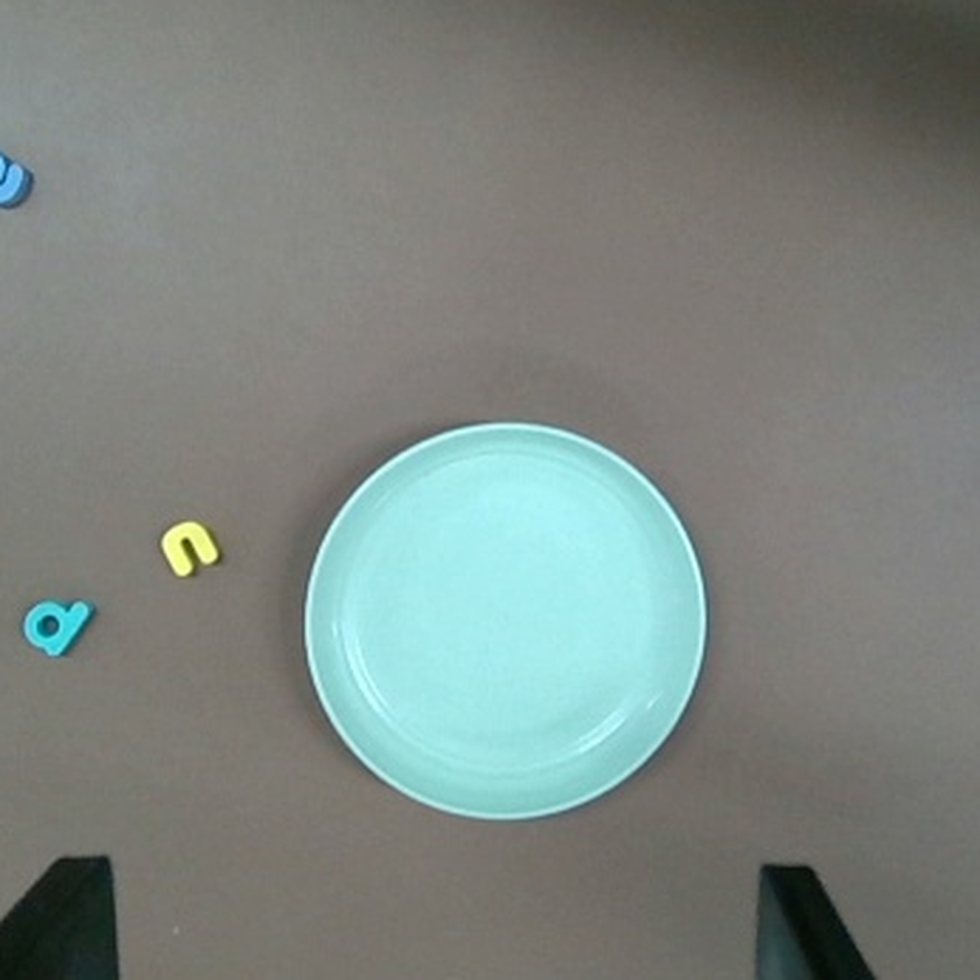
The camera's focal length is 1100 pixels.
In reality, the plate located at [506, 591] is 20 centimetres wide.
